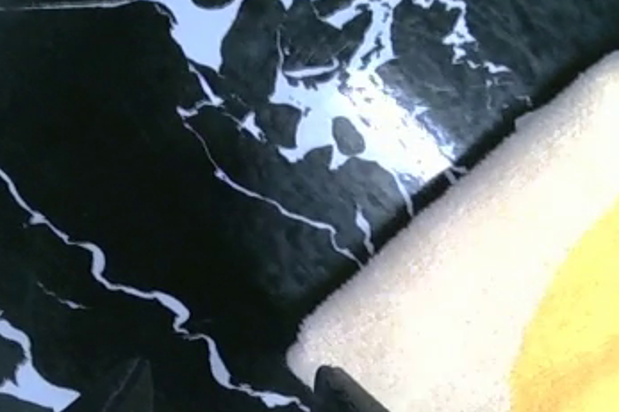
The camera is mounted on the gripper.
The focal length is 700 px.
aim check on the towel near x=585, y=321, tolerance 41 millimetres
True or false? Answer: false
Along the approach vector, what's the offset from the TCP to the towel near x=585, y=321 (mm)? Answer: 25
